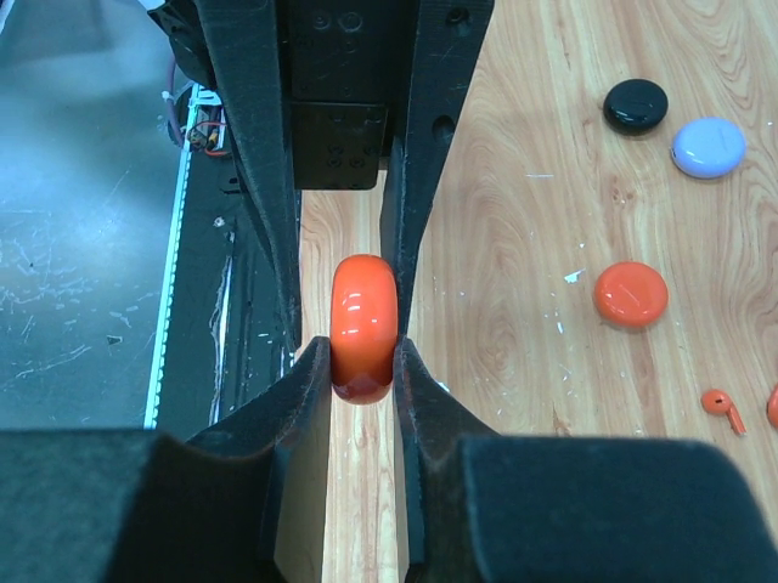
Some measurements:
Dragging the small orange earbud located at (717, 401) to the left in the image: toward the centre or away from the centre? toward the centre
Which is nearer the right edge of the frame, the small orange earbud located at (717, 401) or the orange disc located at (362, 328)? the small orange earbud
